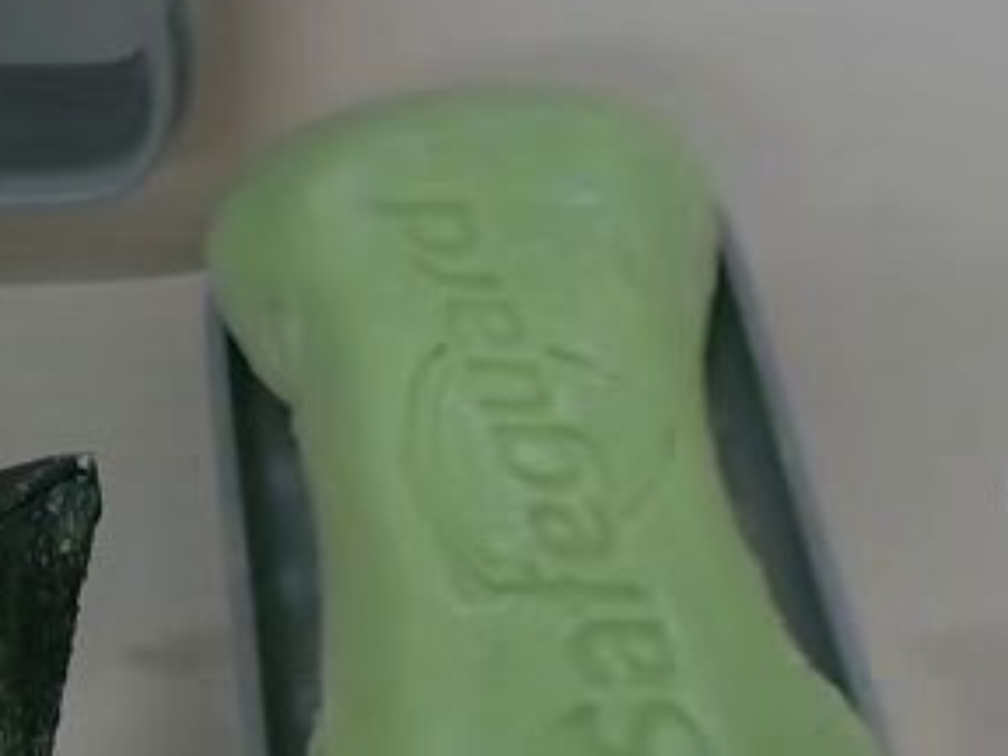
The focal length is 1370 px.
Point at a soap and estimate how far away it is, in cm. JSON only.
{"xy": [551, 680], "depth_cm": 10.0}
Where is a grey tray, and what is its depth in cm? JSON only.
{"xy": [796, 526], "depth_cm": 13.4}
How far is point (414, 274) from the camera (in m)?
0.120
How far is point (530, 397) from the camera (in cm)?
11.4
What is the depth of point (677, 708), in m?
0.099
